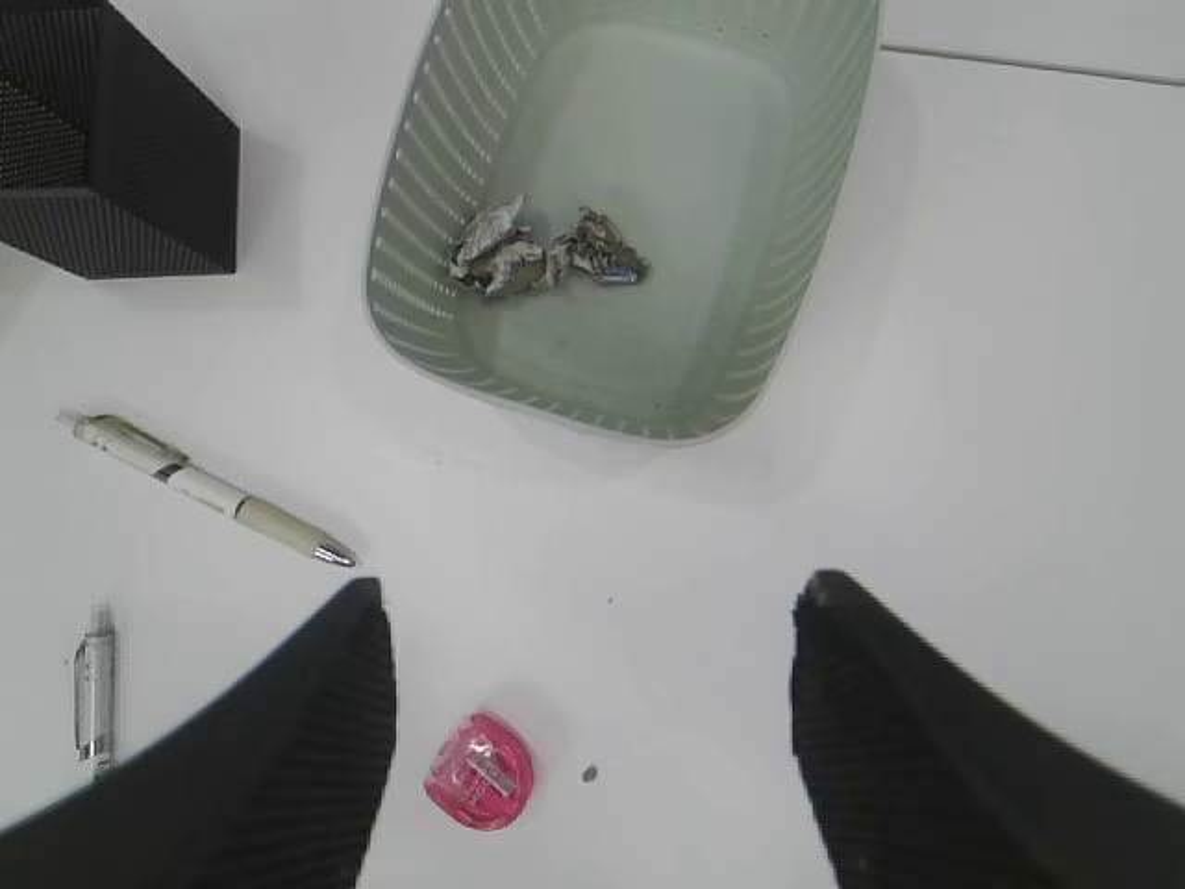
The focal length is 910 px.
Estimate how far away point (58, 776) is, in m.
0.392
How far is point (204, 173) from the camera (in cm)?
39.0
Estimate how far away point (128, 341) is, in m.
0.417
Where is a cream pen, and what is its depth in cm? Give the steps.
Pixel: (206, 491)
Endpoints: (74, 415), (356, 563)
Size in the image = sqrt((356 - 74)^2 + (563 - 415)^2) = 318 px
Real size: about 14.5 cm
Distance = focal length * real size / size in the image = 910 * 14.5 / 318 = 41.5 cm
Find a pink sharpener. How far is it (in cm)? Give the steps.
Pixel: (482, 776)
Endpoints: (448, 738), (521, 812)
Size in the image = sqrt((521 - 448)^2 + (812 - 738)^2) = 104 px
Real size: about 4.1 cm
Distance = focal length * real size / size in the image = 910 * 4.1 / 104 = 35.9 cm
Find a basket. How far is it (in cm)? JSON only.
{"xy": [417, 241], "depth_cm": 36.0}
